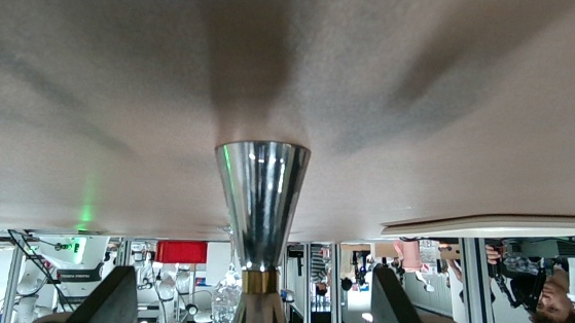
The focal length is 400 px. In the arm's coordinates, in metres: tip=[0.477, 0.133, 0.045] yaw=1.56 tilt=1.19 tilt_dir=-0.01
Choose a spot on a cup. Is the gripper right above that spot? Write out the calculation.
Cup: at (261, 187)
Going straight down, the gripper lands at: (255, 159)
Gap right in the image ≈ 0.005 m
Gap up in the image ≈ 0.022 m (as if seen from straight overhead; perspective puts the point's pixel below the landing spot)
Image right, in the arm's axes = (cos(yaw), sin(yaw)) = (cos(1.56), sin(1.56)) = (0.011, 1.000)
Image up, in the arm's axes = (-sin(yaw), cos(yaw)) = (-1.000, 0.011)
Move = gap right × image right + gap up × image up = 0.005 × (0.011, 1.000) + 0.022 × (-1.000, 0.011) = (-0.022, 0.005) m
New position = tip + move = (0.477, 0.133) + (-0.022, 0.005) = (0.455, 0.138) m
Distance to move = √((-0.022)² + 0.005²) = 0.023 m
Lined up (within 0.02 m)? 0.023 ≥ 0.02, so no
